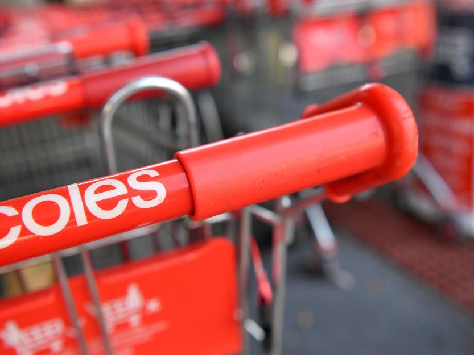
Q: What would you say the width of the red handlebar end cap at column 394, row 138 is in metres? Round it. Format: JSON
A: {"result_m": 0.05}
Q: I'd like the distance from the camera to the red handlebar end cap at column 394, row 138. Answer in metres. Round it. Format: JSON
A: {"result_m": 0.25}
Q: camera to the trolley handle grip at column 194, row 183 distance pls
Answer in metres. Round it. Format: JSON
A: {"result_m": 0.24}
